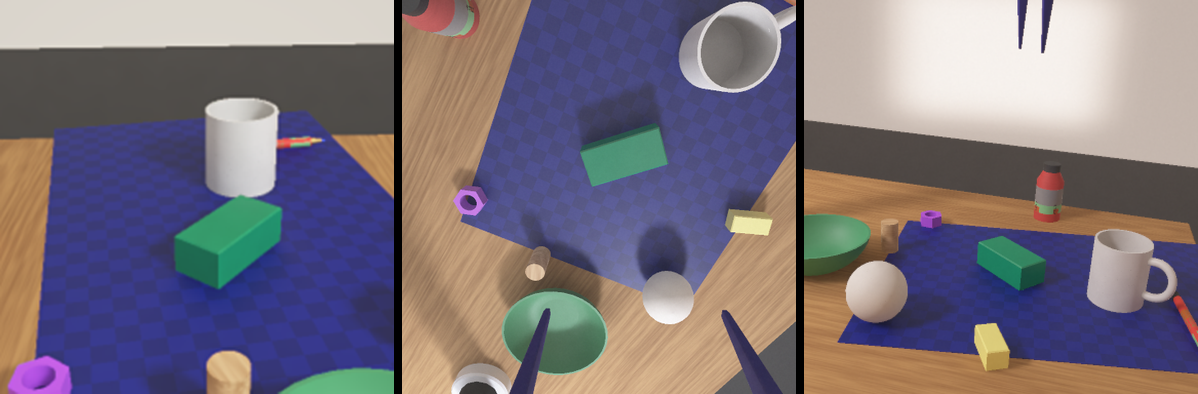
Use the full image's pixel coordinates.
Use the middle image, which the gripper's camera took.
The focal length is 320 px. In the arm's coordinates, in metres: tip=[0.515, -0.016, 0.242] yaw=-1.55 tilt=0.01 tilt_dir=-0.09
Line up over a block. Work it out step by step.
Block: at (624, 154)
Spot straight below the gripper: (618, 152)
Gap right in the picture ≈ 0.007 m
Gap up in the picture ≈ -0.003 m
Picture right, in the arm's axes = (cos(yaw), sin(yaw)) = (cos(-1.55), sin(-1.55)) = (0.021, -1.000)
Picture up, in the arm's axes = (-sin(yaw), cos(yaw)) = (1.000, 0.021)
Move = gap right × picture right + gap up × picture up = 0.007 × (0.021, -1.000) + (-0.003) × (1.000, 0.021) = (-0.003, -0.007) m
Goal = tip + move = (0.515, -0.016) + (-0.003, -0.007) = (0.512, -0.023) m
Distance to move = √((-0.003)² + (-0.007)²) = 0.008 m
Lined up before moving (within 0.02 m)? 0.008 < 0.02, so yes
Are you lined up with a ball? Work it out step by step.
Ball: at (668, 297)
Spot straight below the gripper: (618, 152)
Gap right in the picture ≈ 0.062 m
Gap up in the picture ≈ -0.174 m
Picture right, in the arm's axes = (cos(yaw), sin(yaw)) = (cos(-1.55), sin(-1.55)) = (0.021, -1.000)
Picture up, in the arm's axes = (-sin(yaw), cos(yaw)) = (1.000, 0.021)
Move = gap right × picture right + gap up × picture up = 0.062 × (0.021, -1.000) + (-0.174) × (1.000, 0.021) = (-0.173, -0.066) m
Goal = tip + move = (0.515, -0.016) + (-0.173, -0.066) = (0.342, -0.082) m
Distance to move = √((-0.173)² + (-0.066)²) = 0.185 m
Lined up (within 0.02 m)? 0.185 ≥ 0.02, so no
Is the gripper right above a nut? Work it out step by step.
Nut: at (467, 206)
Spot straight below the gripper: (618, 152)
Gap right in the picture ≈ -0.190 m
Gap up in the picture ≈ -0.076 m
Picture right, in the arm's axes = (cos(yaw), sin(yaw)) = (cos(-1.55), sin(-1.55)) = (0.021, -1.000)
Picture up, in the arm's axes = (-sin(yaw), cos(yaw)) = (1.000, 0.021)
Move = gap right × picture right + gap up × picture up = -0.190 × (0.021, -1.000) + (-0.076) × (1.000, 0.021) = (-0.080, 0.188) m
Goal = tip + move = (0.515, -0.016) + (-0.080, 0.188) = (0.435, 0.172) m
Distance to move = √((-0.080)² + 0.188²) = 0.204 m
Lined up (within 0.02 m)? 0.204 ≥ 0.02, so no
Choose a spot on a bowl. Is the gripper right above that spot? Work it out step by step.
Bowl: at (565, 333)
Spot straight below the gripper: (618, 152)
Gap right in the picture ≈ -0.075 m
Gap up in the picture ≈ -0.284 m
Picture right, in the arm's axes = (cos(yaw), sin(yaw)) = (cos(-1.55), sin(-1.55)) = (0.021, -1.000)
Picture up, in the arm's axes = (-sin(yaw), cos(yaw)) = (1.000, 0.021)
Move = gap right × picture right + gap up × picture up = -0.075 × (0.021, -1.000) + (-0.284) × (1.000, 0.021) = (-0.286, 0.069) m
Goal = tip + move = (0.515, -0.016) + (-0.286, 0.069) = (0.229, 0.053) m
Distance to move = √((-0.286)² + 0.069²) = 0.294 m
Lined up (within 0.02 m)? 0.294 ≥ 0.02, so no
